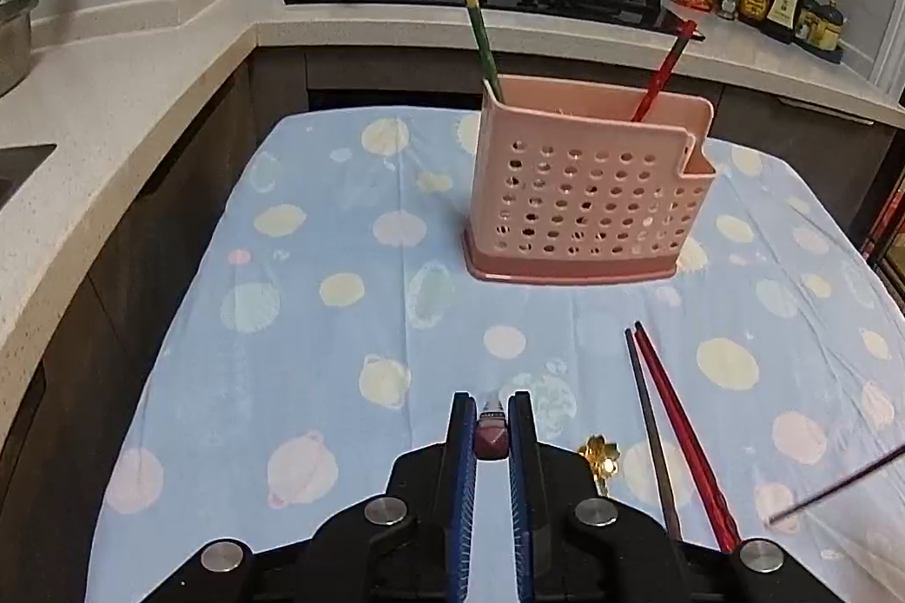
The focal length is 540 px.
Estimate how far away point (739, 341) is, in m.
0.40
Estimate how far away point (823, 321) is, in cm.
43.2
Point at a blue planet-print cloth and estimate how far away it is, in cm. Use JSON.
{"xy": [334, 330], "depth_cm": 35.9}
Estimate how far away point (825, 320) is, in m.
0.43
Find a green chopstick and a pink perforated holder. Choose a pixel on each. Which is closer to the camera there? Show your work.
Green chopstick: at (475, 21), depth ≈ 33.7 cm
Pink perforated holder: at (585, 199), depth ≈ 37.7 cm
Compare the depths: 33.7 < 37.7
Closer: green chopstick
